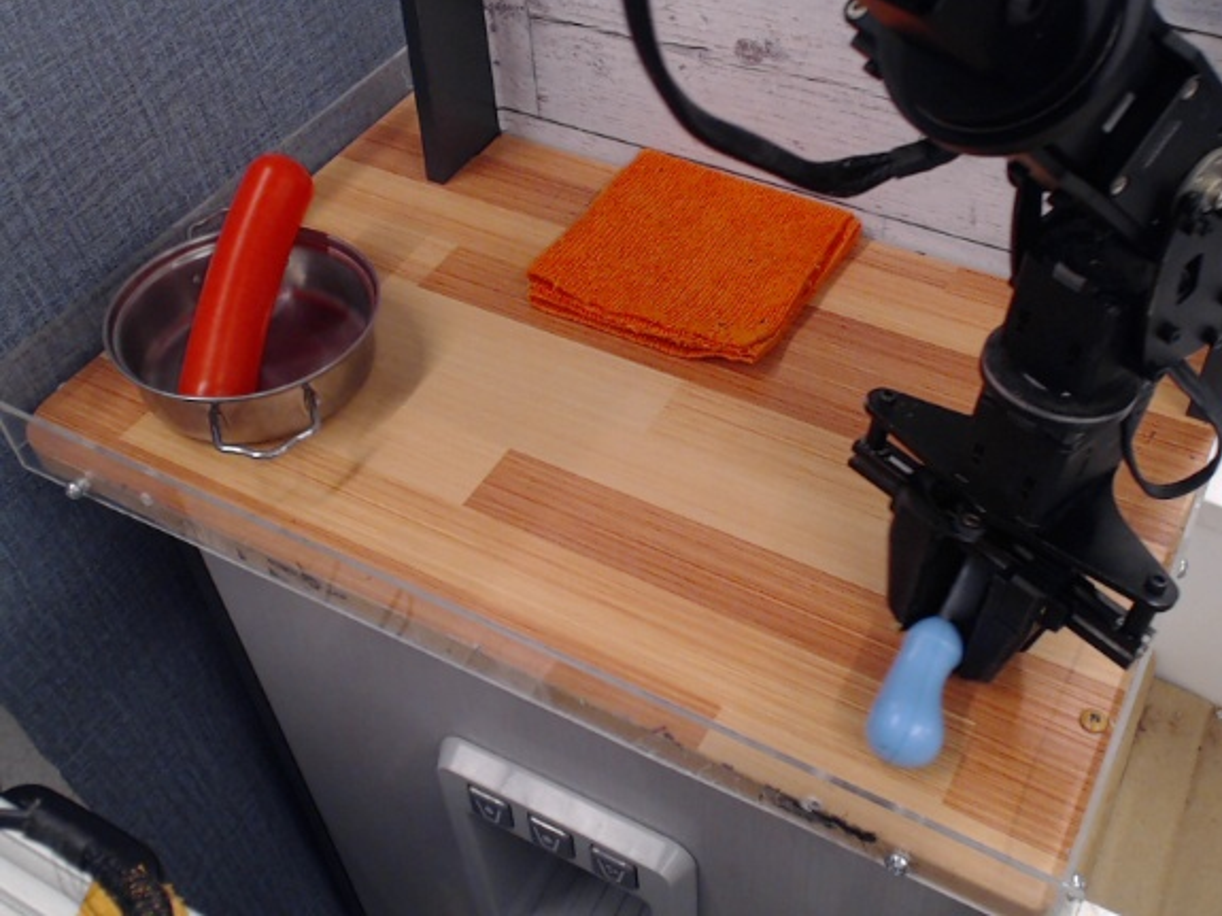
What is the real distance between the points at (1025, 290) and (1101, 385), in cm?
3.1
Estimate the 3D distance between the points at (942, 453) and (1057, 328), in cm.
6.8
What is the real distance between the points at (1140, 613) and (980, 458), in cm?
5.9
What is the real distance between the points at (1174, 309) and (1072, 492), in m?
0.071
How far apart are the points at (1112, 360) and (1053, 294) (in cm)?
2.3
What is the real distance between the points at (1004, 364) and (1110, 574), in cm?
6.4
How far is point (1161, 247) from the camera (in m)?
0.284
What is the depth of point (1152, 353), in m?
0.310
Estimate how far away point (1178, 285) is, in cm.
29.5
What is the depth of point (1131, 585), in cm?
34.2
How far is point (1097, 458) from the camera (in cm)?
35.4
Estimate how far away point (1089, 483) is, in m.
0.363
